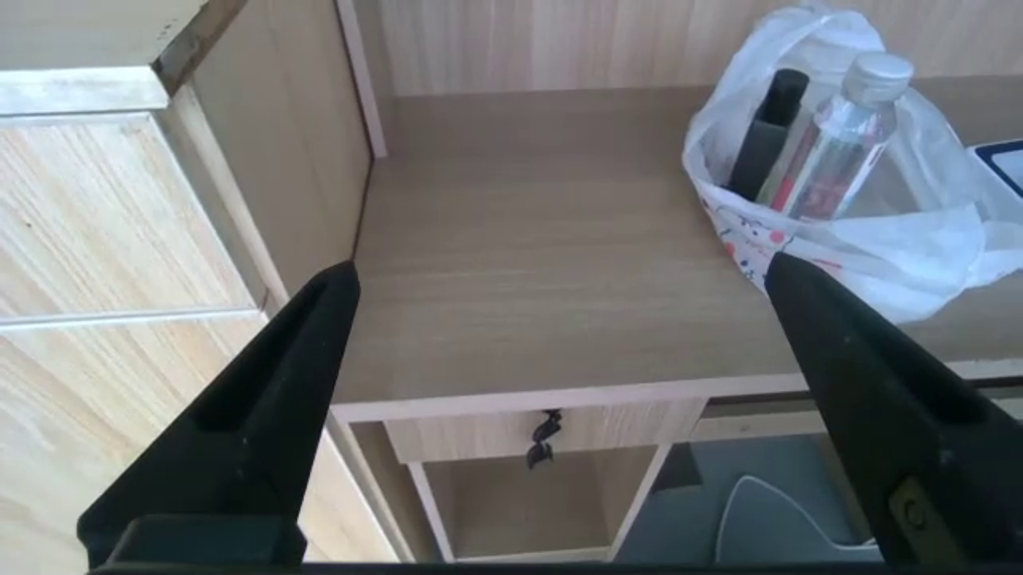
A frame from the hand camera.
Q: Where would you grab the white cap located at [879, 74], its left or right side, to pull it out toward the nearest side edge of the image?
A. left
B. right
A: B.
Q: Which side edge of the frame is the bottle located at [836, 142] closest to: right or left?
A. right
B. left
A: A.
